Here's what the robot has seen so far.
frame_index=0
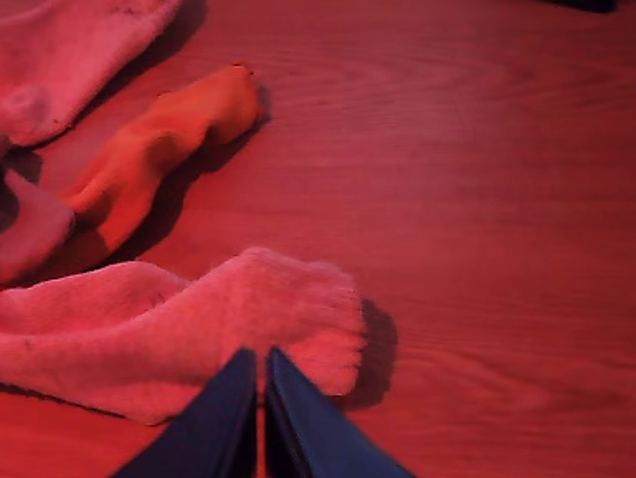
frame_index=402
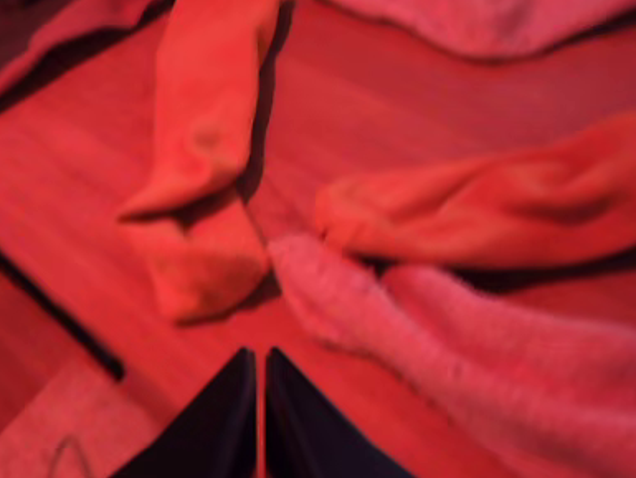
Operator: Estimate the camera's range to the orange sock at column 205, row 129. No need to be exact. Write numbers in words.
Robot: Thirty-six centimetres
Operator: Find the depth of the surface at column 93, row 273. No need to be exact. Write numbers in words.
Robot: Thirty-four centimetres
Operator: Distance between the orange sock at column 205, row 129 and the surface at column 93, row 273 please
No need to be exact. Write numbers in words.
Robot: Nine centimetres
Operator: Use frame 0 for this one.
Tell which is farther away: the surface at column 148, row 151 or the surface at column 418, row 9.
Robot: The surface at column 418, row 9
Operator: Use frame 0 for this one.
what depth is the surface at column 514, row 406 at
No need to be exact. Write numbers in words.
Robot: Thirty-one centimetres
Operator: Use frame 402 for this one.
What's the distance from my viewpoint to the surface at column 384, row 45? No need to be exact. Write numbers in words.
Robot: Thirty-nine centimetres
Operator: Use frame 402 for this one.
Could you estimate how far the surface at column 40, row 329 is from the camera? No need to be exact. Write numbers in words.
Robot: One hundred twenty-seven centimetres
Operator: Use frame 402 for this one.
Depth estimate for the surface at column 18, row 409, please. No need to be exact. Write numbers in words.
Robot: One hundred nineteen centimetres
